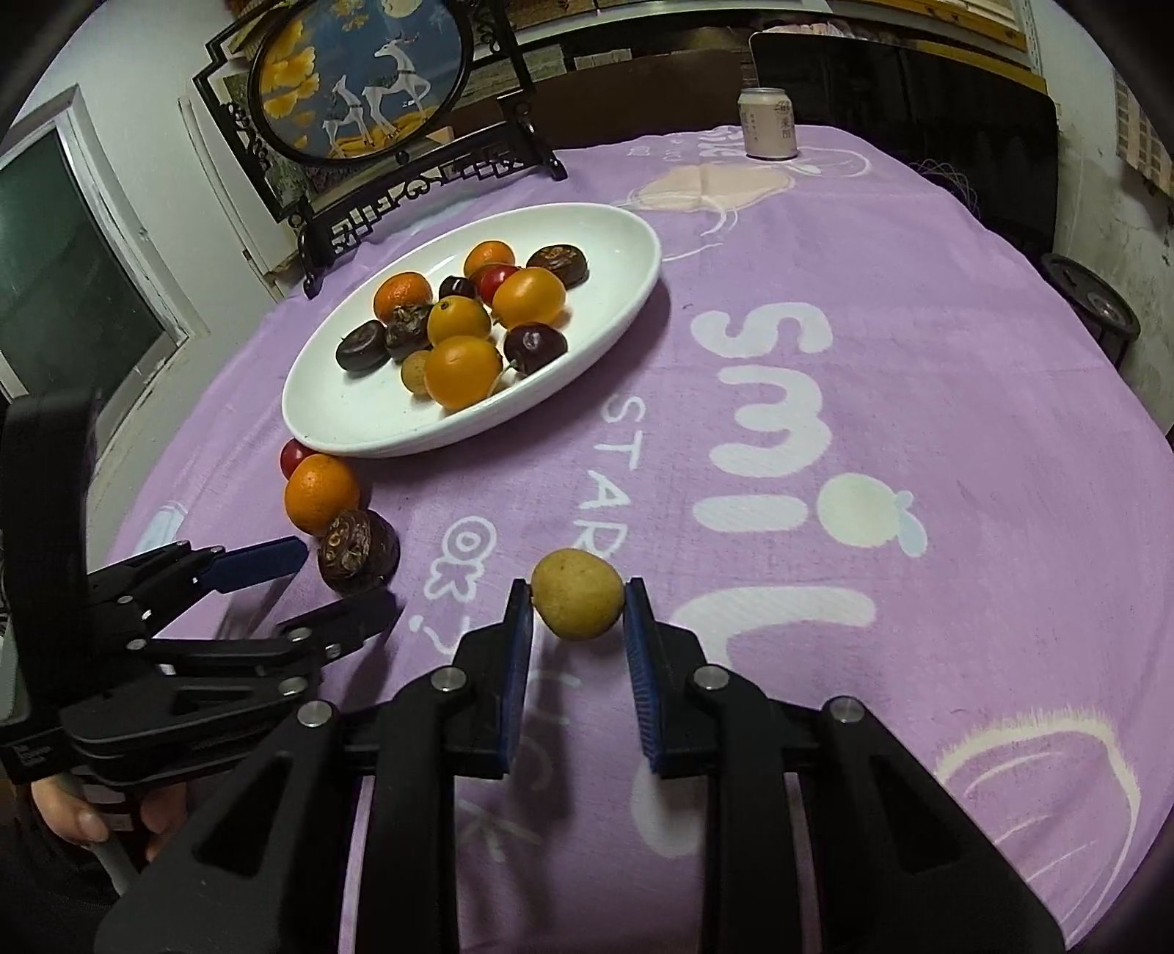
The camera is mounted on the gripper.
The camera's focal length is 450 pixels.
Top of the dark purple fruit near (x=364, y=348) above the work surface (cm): 3.4
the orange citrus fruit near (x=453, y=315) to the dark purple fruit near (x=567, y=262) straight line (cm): 8.2
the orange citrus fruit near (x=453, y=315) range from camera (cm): 22.2
